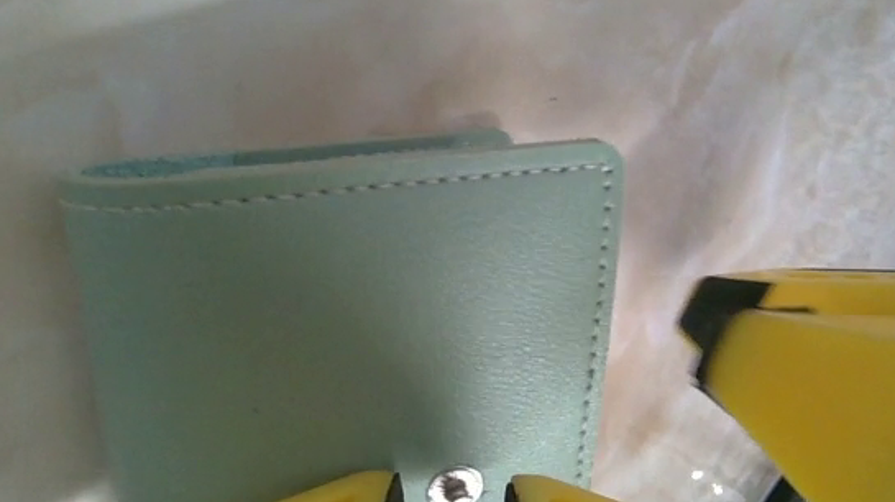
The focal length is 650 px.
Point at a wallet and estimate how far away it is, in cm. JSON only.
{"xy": [312, 315], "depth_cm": 8.1}
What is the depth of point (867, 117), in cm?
31.0
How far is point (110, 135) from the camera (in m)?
0.08
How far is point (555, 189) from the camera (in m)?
0.09
